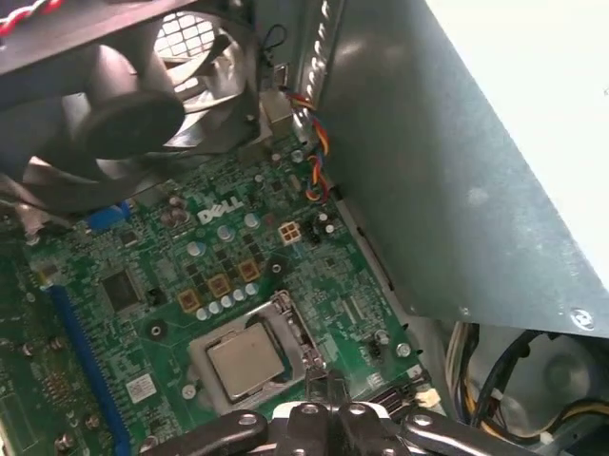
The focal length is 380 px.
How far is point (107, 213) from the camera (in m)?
0.207
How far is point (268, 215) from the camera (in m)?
0.224
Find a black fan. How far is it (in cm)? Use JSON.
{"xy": [106, 105], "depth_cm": 11.2}
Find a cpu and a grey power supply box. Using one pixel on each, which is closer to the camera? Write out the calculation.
Cpu: pixel (245, 365), depth ~ 20.5 cm
Grey power supply box: pixel (476, 142), depth ~ 10.6 cm
Compare the depths: 10.6 < 20.5
Closer: grey power supply box
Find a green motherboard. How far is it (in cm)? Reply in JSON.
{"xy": [239, 238], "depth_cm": 22.4}
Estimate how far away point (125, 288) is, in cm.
21.1
